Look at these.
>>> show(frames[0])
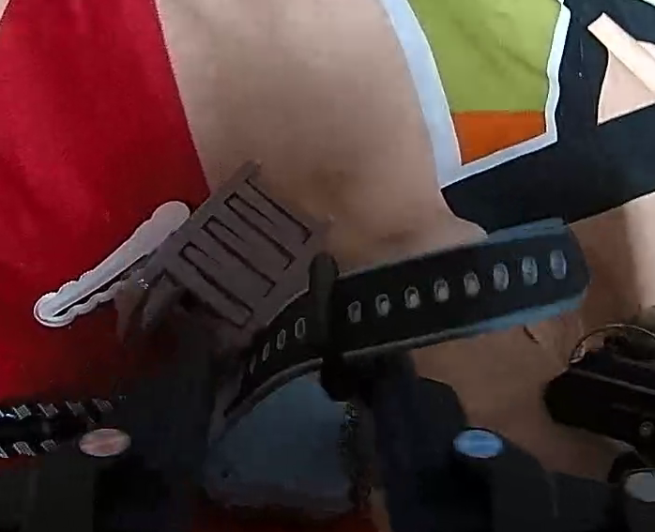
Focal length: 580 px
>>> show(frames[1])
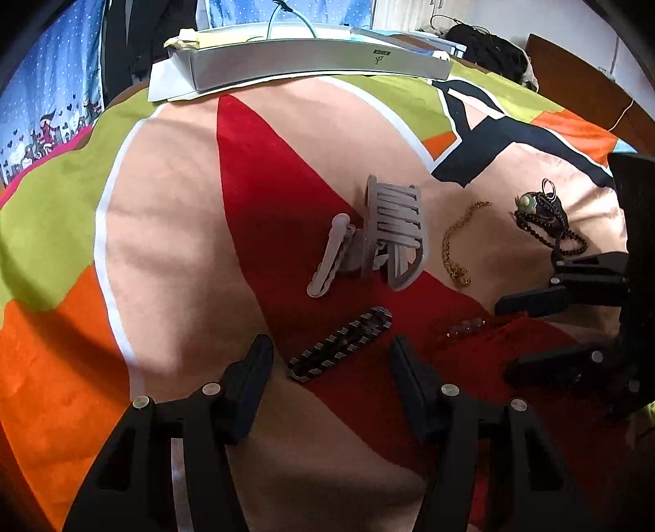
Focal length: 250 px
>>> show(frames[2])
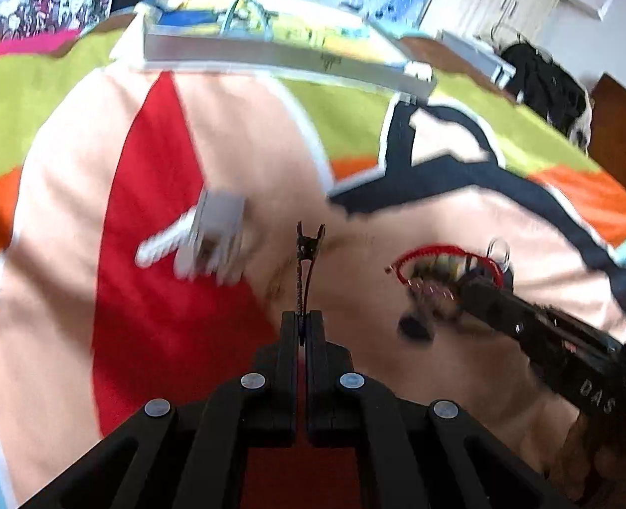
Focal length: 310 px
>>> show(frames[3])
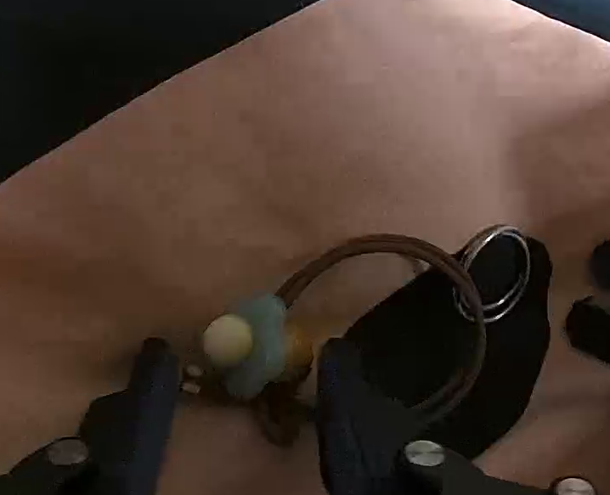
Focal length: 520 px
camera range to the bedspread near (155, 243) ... 0.110 m
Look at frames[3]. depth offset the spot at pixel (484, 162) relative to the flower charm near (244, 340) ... 0.035 m
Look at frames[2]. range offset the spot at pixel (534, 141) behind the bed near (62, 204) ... 0.275 m
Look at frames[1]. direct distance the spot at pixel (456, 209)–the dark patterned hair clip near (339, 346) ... 0.151 m
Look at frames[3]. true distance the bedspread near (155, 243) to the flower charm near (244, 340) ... 0.029 m
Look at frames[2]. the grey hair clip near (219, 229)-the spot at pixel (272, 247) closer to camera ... the grey hair clip near (219, 229)
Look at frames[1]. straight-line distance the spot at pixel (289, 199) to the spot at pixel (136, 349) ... 0.124 m
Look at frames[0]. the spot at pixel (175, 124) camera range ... 0.183 m
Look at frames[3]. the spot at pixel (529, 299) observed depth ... 0.152 m
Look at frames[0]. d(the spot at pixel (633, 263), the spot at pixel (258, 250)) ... 0.217 m
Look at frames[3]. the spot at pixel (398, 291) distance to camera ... 0.136 m
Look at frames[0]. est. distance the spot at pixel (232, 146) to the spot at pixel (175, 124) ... 0.021 m
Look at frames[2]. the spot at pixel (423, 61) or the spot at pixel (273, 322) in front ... the spot at pixel (273, 322)
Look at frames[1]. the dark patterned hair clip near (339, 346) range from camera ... 0.117 m
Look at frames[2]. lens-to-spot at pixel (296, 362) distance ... 0.090 m
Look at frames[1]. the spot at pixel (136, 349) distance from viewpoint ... 0.093 m
